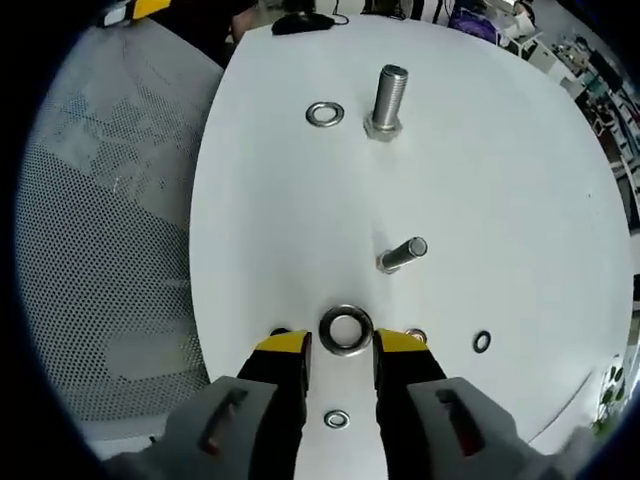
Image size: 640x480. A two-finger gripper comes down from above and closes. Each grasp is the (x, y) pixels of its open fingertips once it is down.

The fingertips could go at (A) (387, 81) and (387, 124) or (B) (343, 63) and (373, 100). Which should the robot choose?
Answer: A

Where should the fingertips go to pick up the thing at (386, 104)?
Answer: [[376, 78], [407, 128]]

